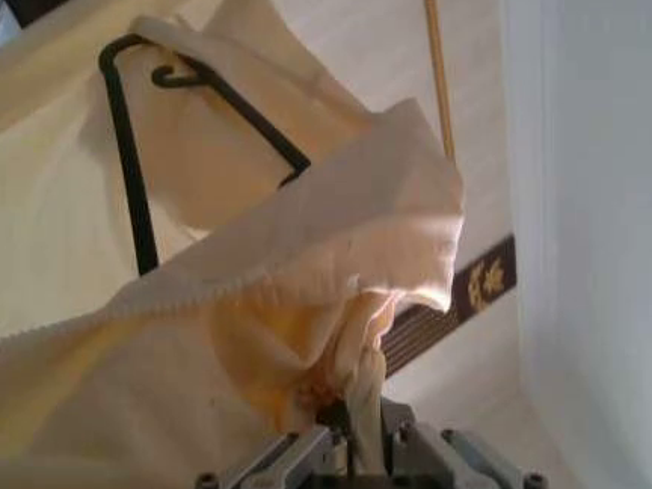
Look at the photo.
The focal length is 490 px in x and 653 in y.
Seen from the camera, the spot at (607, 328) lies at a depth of 2.5 meters.
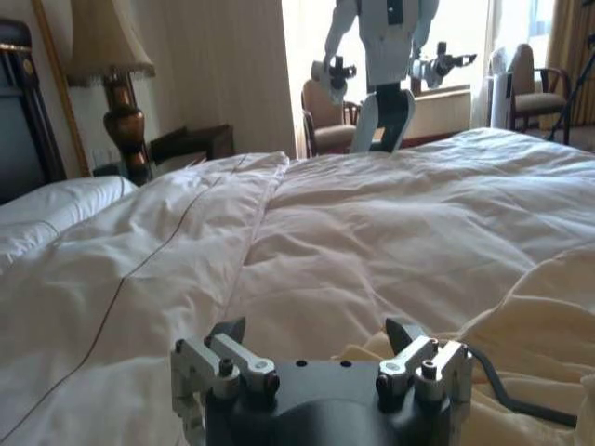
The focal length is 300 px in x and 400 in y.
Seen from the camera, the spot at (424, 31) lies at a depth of 1.6 meters.
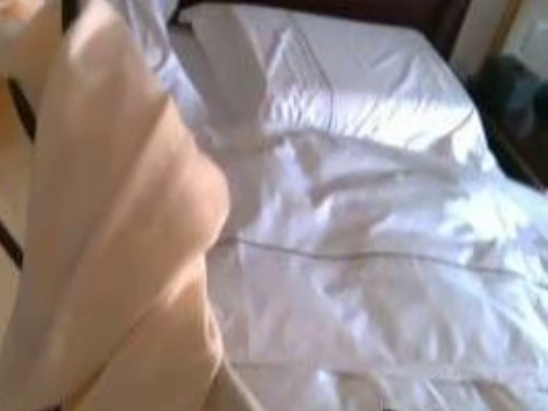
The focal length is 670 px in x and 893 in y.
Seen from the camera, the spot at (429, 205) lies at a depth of 1.5 meters.
